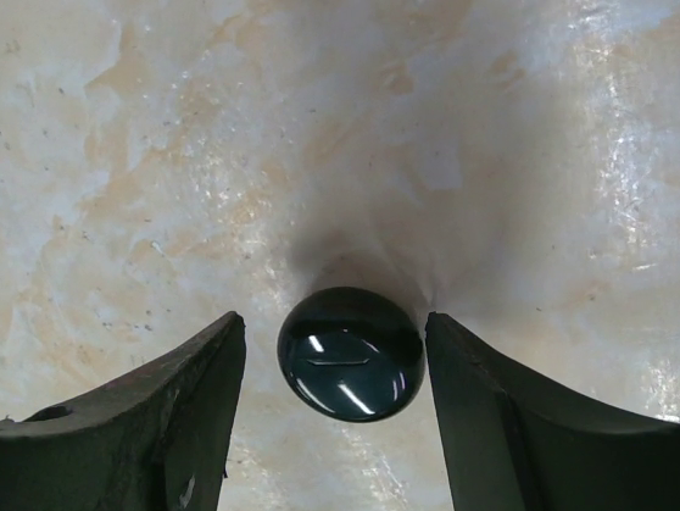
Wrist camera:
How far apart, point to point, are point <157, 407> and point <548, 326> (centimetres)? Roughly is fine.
~12 cm
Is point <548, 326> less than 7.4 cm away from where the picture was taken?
Nope
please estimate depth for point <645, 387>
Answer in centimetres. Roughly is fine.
~15 cm
